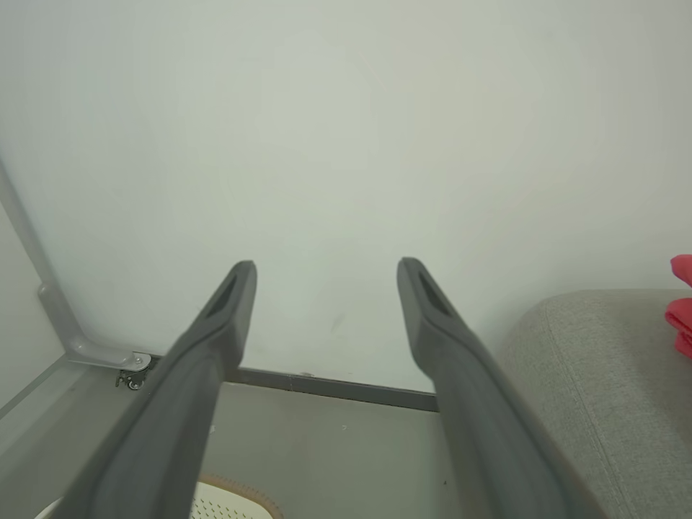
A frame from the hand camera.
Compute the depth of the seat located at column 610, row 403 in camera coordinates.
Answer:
It's roughly 296 mm from the lens.
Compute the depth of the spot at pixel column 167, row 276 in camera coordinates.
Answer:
It's roughly 625 mm from the lens.
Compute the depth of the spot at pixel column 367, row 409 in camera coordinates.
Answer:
It's roughly 675 mm from the lens.
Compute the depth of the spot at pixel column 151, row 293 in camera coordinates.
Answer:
It's roughly 653 mm from the lens.
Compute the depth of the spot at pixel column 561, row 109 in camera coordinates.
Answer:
It's roughly 395 mm from the lens.
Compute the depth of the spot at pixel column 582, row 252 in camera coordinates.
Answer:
It's roughly 469 mm from the lens.
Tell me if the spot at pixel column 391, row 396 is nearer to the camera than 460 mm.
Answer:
No.
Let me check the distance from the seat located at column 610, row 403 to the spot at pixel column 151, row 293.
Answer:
About 685 mm, straight-line.
